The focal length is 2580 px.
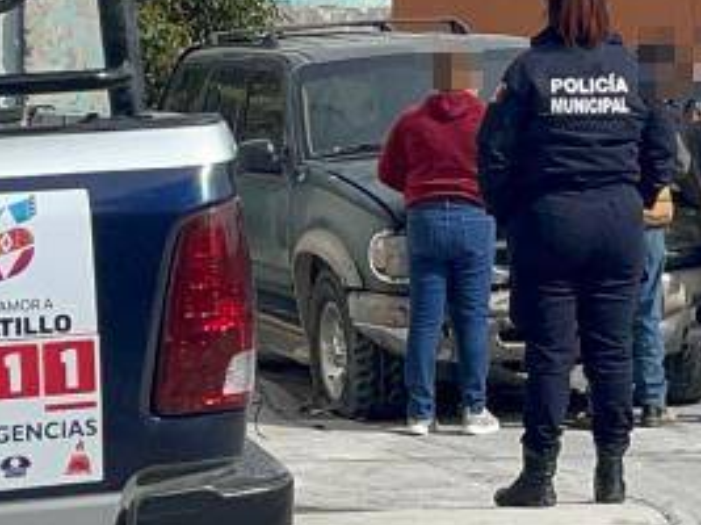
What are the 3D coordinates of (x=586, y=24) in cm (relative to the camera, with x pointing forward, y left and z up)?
(861, -79, 79)

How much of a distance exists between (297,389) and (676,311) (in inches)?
90.1

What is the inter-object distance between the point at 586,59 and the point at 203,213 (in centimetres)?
373

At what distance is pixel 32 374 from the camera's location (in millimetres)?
4942

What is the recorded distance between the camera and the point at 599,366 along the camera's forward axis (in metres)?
8.64

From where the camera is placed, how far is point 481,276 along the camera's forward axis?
1116 centimetres

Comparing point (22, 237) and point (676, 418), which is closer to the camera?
point (22, 237)

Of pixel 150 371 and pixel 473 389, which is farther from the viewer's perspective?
pixel 473 389

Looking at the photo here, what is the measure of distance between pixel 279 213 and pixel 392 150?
1.76 meters

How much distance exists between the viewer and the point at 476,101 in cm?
1122

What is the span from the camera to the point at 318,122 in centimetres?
1282

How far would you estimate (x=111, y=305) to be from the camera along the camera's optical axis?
499cm

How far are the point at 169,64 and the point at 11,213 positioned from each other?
10.9m

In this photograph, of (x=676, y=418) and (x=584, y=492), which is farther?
(x=676, y=418)

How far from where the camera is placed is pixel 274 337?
44.0 ft

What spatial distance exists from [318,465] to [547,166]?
2287 millimetres

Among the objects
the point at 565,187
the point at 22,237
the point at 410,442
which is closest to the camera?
the point at 22,237

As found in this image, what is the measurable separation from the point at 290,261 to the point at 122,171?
306 inches

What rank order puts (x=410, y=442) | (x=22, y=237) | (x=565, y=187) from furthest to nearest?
(x=410, y=442) → (x=565, y=187) → (x=22, y=237)

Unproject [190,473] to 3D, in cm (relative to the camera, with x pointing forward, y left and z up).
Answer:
(511, 32, -42)

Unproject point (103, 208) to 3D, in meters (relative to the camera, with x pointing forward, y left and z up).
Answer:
(4.95, 0.47, 0.10)

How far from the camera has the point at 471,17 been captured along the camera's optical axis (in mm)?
46540

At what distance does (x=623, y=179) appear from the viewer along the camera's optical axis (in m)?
8.56
